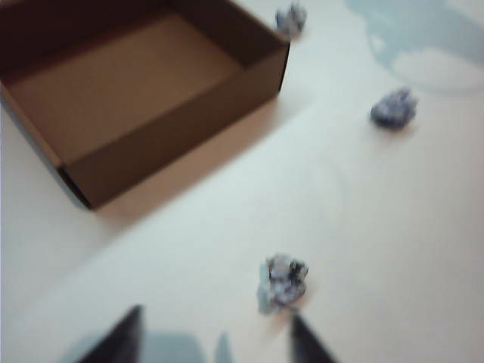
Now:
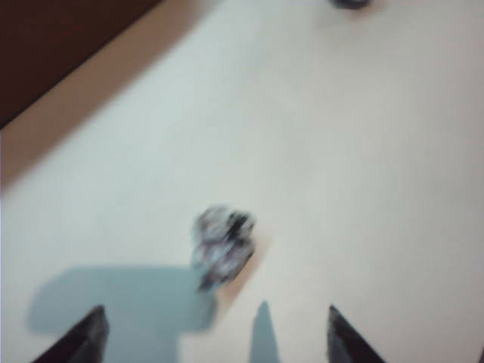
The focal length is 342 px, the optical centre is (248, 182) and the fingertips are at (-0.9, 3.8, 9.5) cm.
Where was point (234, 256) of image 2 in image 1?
[291, 291]
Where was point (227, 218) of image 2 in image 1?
[289, 263]
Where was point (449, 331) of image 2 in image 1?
out of view
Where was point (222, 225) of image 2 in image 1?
[285, 268]
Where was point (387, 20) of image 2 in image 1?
[420, 140]
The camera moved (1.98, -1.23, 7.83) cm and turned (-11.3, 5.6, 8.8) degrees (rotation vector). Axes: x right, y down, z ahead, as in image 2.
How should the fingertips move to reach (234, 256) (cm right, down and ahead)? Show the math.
Same point in image 1: (291, 291)
Lens distortion: small
Corrected for the turn = (291, 291) rotated by (11.3, -5.6, -8.8) degrees = (267, 215)
Shift in y = 215 − 256 = -41 px
Pixels from centre = 215 − 182 = 33 px
Depth = (focal length × move down − pixels from centre × move ahead) ÷ shift = (342 × (-1.23) − 33 × 7.83) ÷ (-41) = (-420.66 − 258.39) ÷ (-41) = -679.05 ÷ (-41) = 16.6 cm
Right of the camera = (x − centre x) × depth ÷ focal length = (234 − 248) × 16.6 ÷ 342 = -0.7 cm
Down from the camera = (y − centre y) × depth ÷ focal length = (256 − 182) × 16.6 ÷ 342 = 3.6 cm
From the fingertips = (right, down, depth) − fingertips = (-0.7, 3.6, 16.6) − (-0.9, 3.8, 9.5) = (0.2, -0.2, 7.1) cm
Is that point where the fingertips would close? no
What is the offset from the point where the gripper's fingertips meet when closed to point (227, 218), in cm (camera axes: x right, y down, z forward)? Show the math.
Same point in image 1: (289, 263)
Lens distortion: small
Corrected for the turn = (289, 263) rotated by (11.3, -5.6, -8.8) degrees = (261, 190)
Shift in x = 261 − 227 = 34 px
Pixels from centre = 261 − 248 = 13 px
Depth = (focal length × move right − pixels from centre × move ahead) ÷ shift = (342 × 1.98 − 13 × 7.83) ÷ 34 = (677.16 − 101.79) ÷ 34 = 575.37 ÷ 34 = 16.9 cm
Right of the camera = (x − centre x) × depth ÷ focal length = (227 − 248) × 16.9 ÷ 342 = -1.0 cm
Down from the camera = (y − centre y) × depth ÷ focal length = (218 − 182) × 16.9 ÷ 342 = 1.8 cm
From the fingertips = (right, down, depth) − fingertips = (-1.0, 1.8, 16.9) − (-0.9, 3.8, 9.5) = (-0.1, -2.0, 7.4) cm
Is that point where the fingertips would close? no
